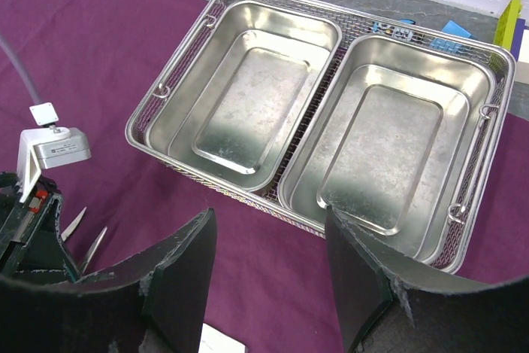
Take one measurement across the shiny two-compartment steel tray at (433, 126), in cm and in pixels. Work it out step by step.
Actual size ≈ 34.6 cm
Opposite edges: (162, 71), (490, 164)
Apparent size = √((490 - 162)² + (164 - 71)²) = 341 px
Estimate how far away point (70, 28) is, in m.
0.514
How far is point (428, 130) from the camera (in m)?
0.371
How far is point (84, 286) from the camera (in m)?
0.062
